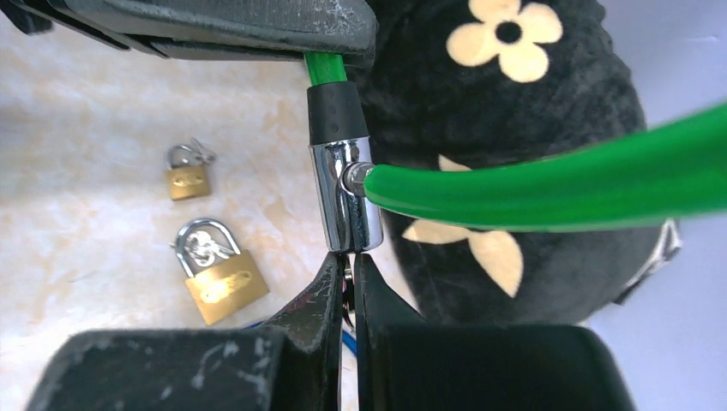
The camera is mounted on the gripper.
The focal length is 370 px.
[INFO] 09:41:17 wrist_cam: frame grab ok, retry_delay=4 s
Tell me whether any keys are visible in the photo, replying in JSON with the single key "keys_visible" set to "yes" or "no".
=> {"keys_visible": "yes"}
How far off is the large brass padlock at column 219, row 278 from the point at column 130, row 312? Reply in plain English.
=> Straight-line distance, the point at column 130, row 312 to the large brass padlock at column 219, row 278: 8 cm.
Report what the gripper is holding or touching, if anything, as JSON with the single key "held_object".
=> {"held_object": "green cable lock with a shiny metal barrel"}
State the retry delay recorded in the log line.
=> 4 seconds
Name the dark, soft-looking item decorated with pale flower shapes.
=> It looks like a dark plush cushion with cream-coloured flowers on it.
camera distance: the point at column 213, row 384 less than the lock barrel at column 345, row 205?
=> Yes
